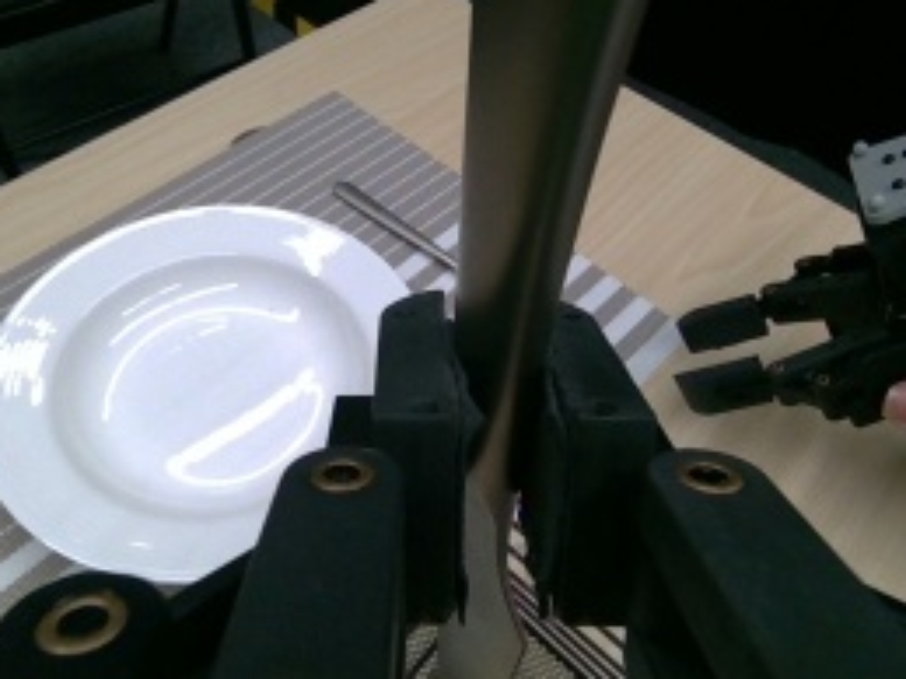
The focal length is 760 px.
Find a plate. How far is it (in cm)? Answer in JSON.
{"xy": [166, 376], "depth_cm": 38.6}
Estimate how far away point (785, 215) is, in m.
0.51
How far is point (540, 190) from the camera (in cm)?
6.9
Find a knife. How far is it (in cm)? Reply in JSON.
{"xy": [536, 166], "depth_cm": 6.8}
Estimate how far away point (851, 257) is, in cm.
36.0
